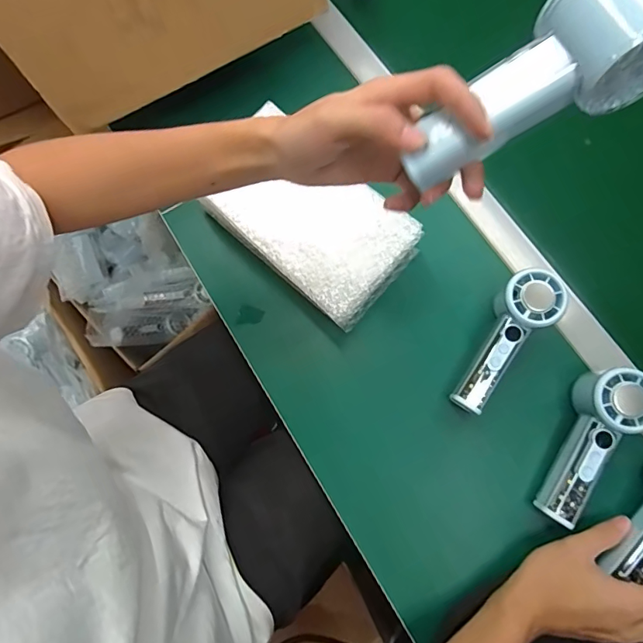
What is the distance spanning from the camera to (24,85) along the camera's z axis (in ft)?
1.467

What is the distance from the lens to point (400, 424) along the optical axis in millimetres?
467

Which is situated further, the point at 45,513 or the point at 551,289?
the point at 551,289

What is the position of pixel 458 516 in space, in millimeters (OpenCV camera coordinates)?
(135, 191, 444)

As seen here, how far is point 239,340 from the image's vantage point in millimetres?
493

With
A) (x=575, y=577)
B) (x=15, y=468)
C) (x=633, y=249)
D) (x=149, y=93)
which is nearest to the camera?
(x=15, y=468)

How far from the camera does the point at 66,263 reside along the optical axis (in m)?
0.890

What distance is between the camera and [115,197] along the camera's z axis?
0.349 meters

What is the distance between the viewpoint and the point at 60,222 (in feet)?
1.230

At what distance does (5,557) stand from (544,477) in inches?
16.73

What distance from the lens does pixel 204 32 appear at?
45.9cm

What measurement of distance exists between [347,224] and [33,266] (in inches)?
10.59

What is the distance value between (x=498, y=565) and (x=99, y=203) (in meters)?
0.477

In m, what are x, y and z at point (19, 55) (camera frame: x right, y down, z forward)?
(-0.286, -0.252, 0.421)

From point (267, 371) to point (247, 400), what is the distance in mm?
105

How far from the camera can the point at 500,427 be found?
447 millimetres

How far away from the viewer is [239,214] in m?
0.455

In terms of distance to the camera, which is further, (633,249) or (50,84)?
(633,249)

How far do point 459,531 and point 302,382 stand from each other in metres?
0.211

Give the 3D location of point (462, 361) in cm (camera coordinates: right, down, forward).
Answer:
(14.8, 4.2, 46.5)

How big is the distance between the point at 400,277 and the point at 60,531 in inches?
14.50

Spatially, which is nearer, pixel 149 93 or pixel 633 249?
pixel 149 93

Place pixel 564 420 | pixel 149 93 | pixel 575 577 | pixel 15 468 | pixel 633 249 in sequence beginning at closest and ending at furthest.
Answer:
pixel 15 468
pixel 575 577
pixel 564 420
pixel 149 93
pixel 633 249
